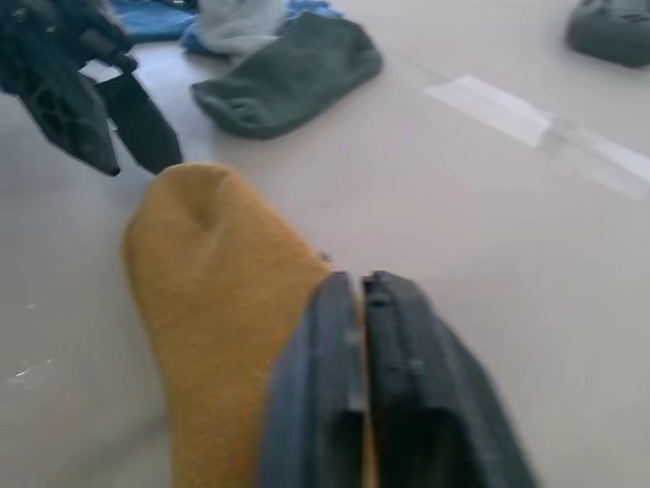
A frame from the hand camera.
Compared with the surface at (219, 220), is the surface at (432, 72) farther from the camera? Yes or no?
yes
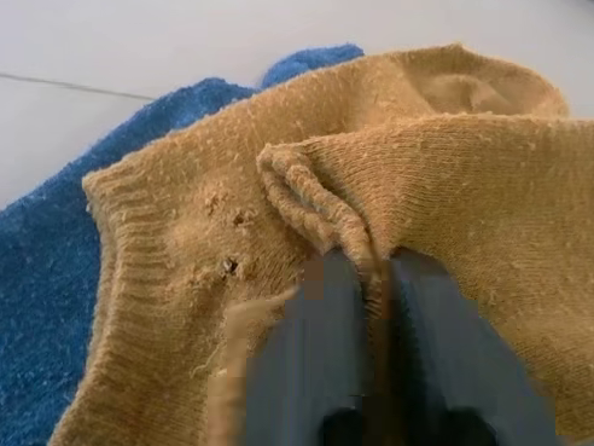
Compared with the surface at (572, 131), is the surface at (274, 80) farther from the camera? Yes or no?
yes
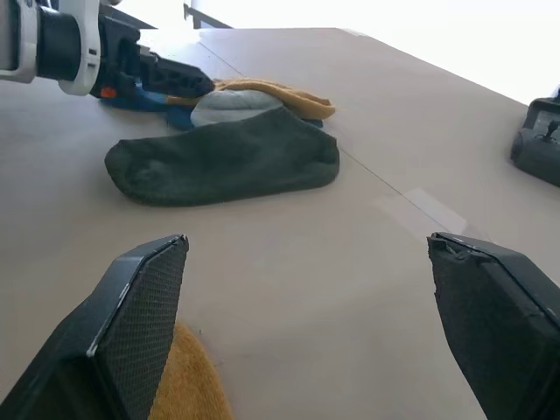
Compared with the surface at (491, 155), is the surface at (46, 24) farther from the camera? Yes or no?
no
